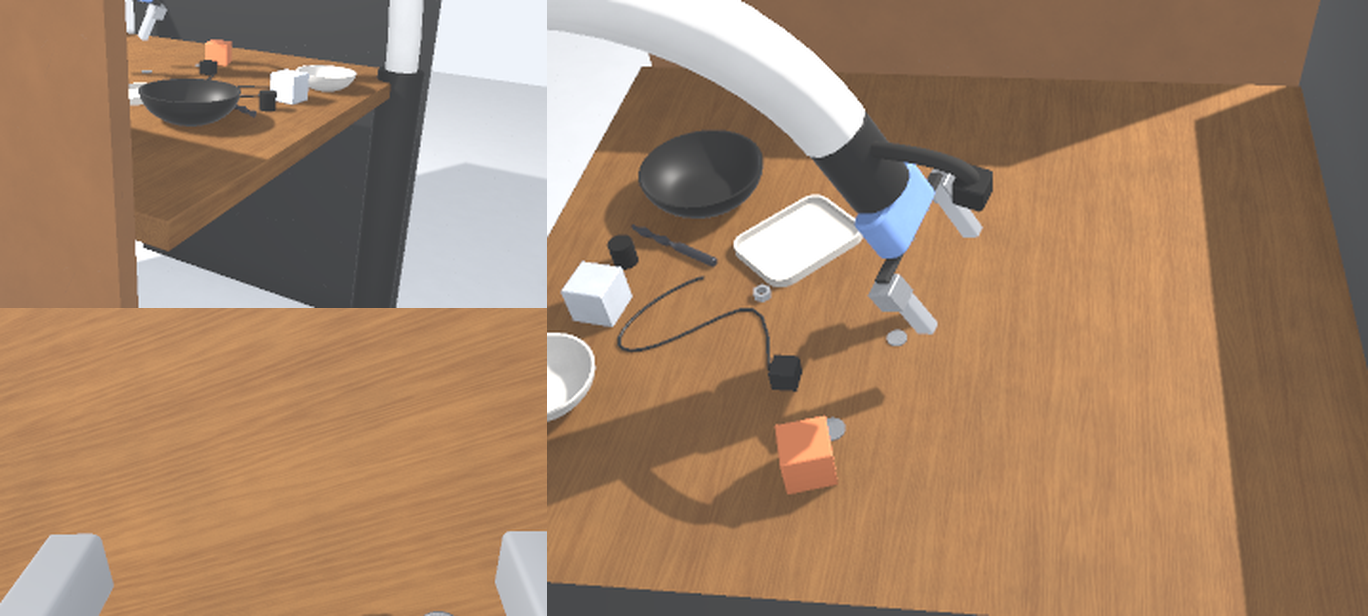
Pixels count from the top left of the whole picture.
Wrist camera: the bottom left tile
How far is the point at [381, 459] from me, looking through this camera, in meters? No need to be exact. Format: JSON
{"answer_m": 0.21}
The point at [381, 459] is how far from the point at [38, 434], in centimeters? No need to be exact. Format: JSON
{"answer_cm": 14}
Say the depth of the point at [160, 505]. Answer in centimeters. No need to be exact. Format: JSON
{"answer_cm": 24}
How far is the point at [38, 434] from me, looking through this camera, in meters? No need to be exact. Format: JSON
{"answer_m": 0.25}
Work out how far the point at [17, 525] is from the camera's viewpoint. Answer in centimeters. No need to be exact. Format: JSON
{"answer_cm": 26}
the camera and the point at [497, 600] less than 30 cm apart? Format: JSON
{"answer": true}
